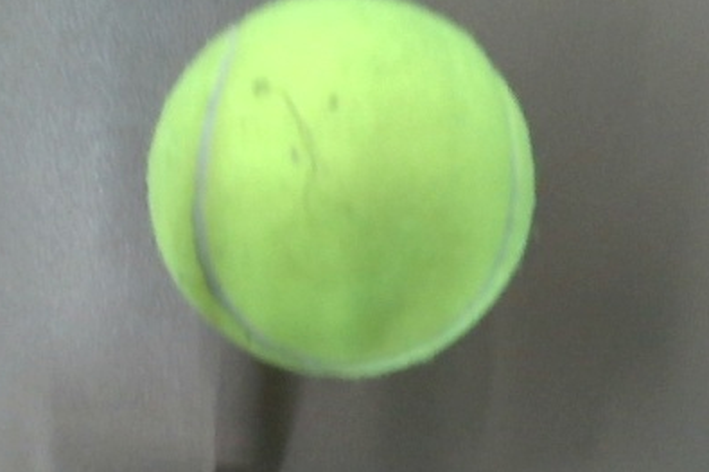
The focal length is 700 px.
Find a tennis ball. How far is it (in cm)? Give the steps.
Pixel: (341, 173)
Edges: (226, 30), (456, 338)
Apparent span = √((456 - 226)² + (338 - 30)²) = 384 px
Actual span ≈ 5.5 cm
Distance = focal length × actual span / apparent span = 700 × 5.5 / 384 = 10.0 cm
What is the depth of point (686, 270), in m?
0.145
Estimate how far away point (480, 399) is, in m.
0.149
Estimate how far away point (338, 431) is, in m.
0.150
